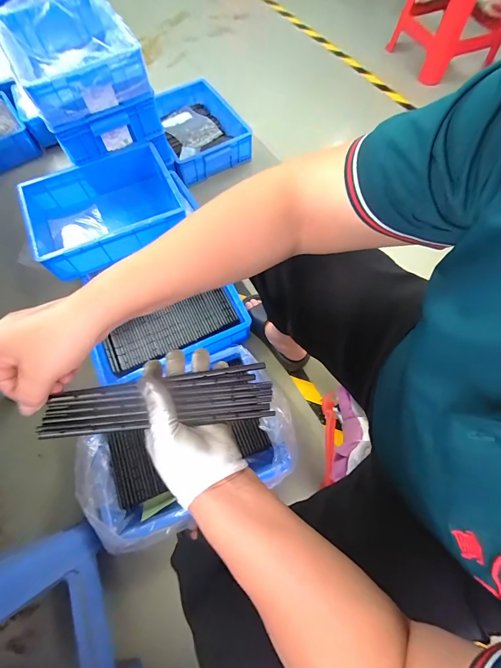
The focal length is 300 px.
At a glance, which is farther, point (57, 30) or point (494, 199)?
point (57, 30)

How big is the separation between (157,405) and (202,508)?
9.4 cm

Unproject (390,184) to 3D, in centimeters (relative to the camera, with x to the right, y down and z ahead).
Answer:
(9.6, -10.2, 20.6)

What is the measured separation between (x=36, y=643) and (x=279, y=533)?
0.752 metres

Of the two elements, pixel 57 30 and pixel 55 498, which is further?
pixel 57 30

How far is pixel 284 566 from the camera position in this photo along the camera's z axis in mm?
234

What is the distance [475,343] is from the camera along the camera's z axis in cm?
20.0

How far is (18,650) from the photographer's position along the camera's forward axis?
23.90 inches

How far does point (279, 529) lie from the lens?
0.820 ft

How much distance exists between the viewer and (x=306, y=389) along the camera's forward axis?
81.8 centimetres

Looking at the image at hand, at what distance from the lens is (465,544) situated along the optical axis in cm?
19.1

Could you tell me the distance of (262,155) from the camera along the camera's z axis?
4.074ft

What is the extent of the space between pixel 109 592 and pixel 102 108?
48.16 inches

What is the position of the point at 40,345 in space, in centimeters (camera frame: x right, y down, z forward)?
(-16.8, 1.0, 24.0)

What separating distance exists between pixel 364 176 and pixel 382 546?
36.9 cm

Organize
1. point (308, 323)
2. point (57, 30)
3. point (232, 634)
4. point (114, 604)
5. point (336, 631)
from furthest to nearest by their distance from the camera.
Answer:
point (57, 30) > point (114, 604) > point (308, 323) > point (232, 634) > point (336, 631)

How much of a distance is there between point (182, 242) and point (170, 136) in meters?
1.262

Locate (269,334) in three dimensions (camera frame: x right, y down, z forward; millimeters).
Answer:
(48, 1, 764)

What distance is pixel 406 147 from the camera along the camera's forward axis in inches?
7.78

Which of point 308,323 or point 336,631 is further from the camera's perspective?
point 308,323

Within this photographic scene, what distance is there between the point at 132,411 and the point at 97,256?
67.2 cm

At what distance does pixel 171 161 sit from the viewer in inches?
41.92

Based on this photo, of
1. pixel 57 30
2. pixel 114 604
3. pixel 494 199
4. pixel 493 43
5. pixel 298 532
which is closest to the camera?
pixel 494 199
